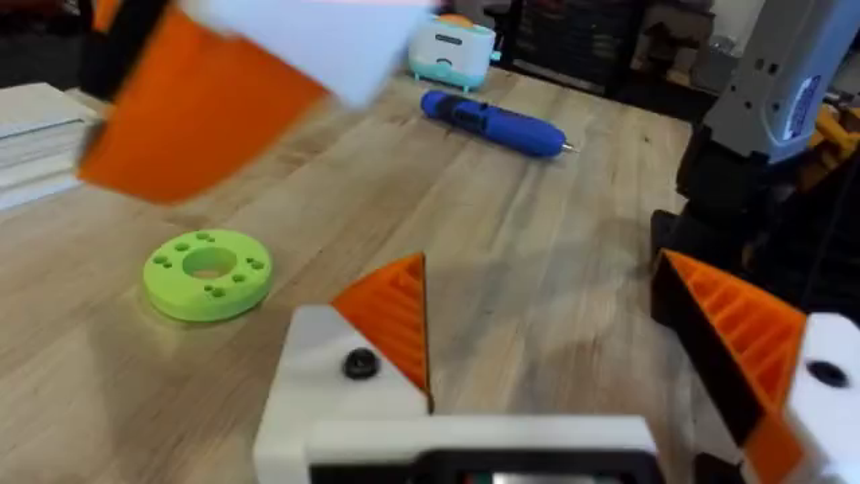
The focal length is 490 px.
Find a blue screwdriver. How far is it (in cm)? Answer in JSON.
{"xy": [520, 132], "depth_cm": 63.4}
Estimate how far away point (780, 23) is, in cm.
33.5
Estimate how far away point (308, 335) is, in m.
0.16
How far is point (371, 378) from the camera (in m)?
0.14
